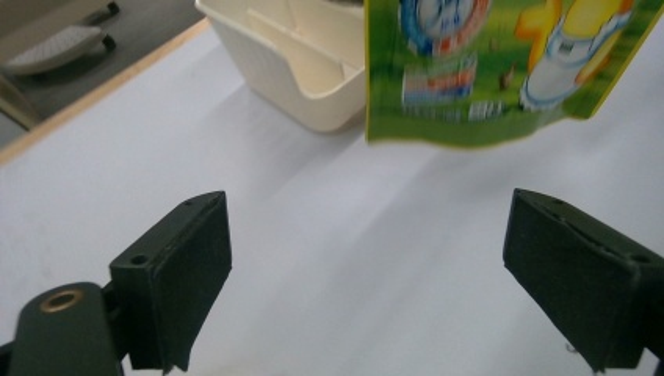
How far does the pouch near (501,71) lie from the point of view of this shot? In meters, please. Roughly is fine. 0.17 m
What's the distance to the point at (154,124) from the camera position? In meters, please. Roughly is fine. 0.34 m
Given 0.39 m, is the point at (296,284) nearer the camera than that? Yes
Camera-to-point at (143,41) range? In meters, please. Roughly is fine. 1.58 m
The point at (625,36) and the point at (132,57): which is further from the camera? The point at (132,57)
